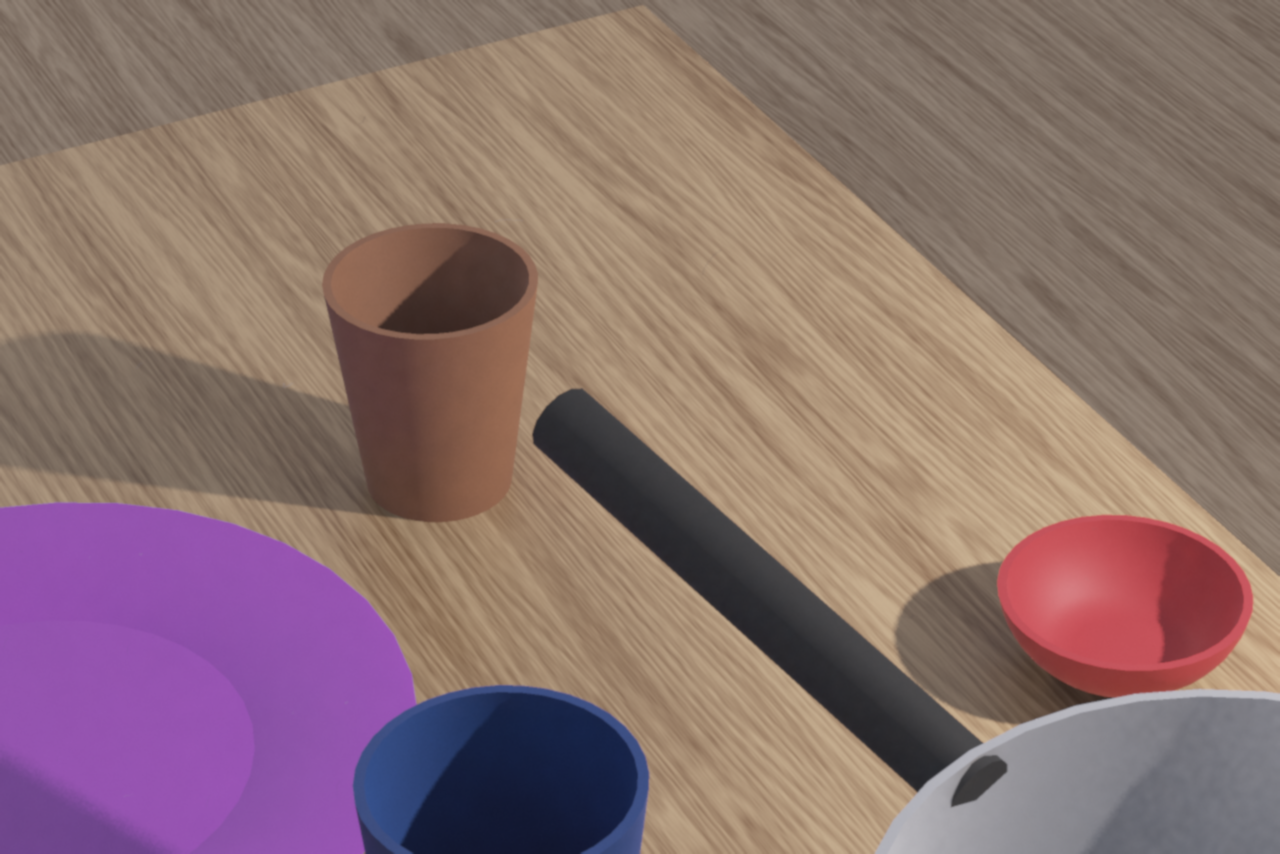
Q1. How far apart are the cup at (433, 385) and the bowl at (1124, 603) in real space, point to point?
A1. roughly 9.4 inches

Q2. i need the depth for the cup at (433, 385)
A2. The camera is 44.2 inches from the cup at (433, 385).

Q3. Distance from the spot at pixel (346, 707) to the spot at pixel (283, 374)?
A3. Around 8.2 inches.

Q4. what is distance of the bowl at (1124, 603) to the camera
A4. Approximately 44.1 inches.

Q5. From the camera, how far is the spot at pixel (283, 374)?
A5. Its depth is about 48.9 inches.

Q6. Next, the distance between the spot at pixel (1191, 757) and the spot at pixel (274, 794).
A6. It comes to 11.3 inches.

